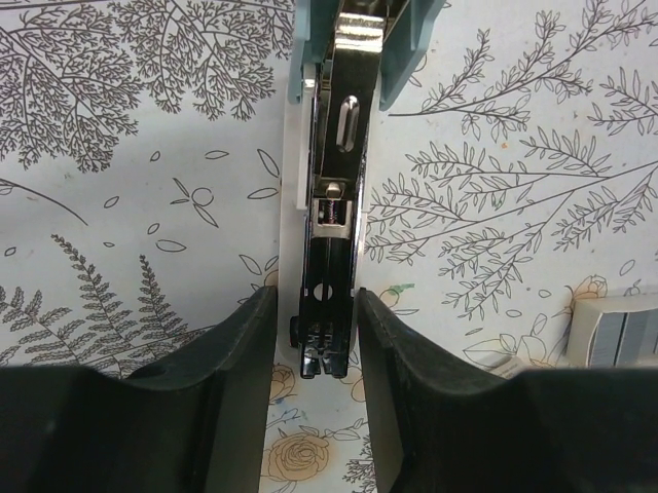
- farther of the spot at pixel (x=35, y=42) and the spot at pixel (x=558, y=301): spot at pixel (x=558, y=301)
- measured depth of the spot at pixel (x=16, y=312) (mm): 138
- the spot at pixel (x=654, y=298) observed depth (mm): 173
- Euclidean distance the spot at pixel (x=196, y=122) to the spot at pixel (x=34, y=304) (mm): 85
